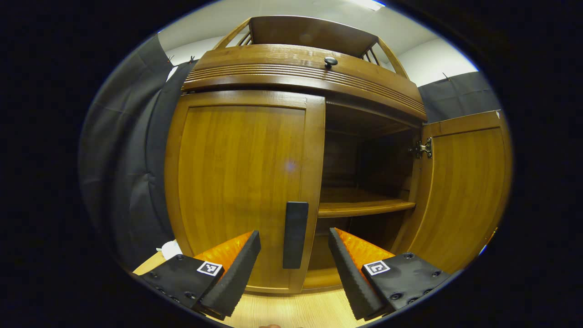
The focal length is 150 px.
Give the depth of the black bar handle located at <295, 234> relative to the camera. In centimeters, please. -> 19.4
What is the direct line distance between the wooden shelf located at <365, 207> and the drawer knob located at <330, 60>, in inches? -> 12.3
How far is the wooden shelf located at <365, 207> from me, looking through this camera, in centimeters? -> 24.2
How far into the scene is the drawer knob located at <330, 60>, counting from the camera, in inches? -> 7.2
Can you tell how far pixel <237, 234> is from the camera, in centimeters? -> 21.4
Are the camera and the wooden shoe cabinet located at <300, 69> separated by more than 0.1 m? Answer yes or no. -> Yes
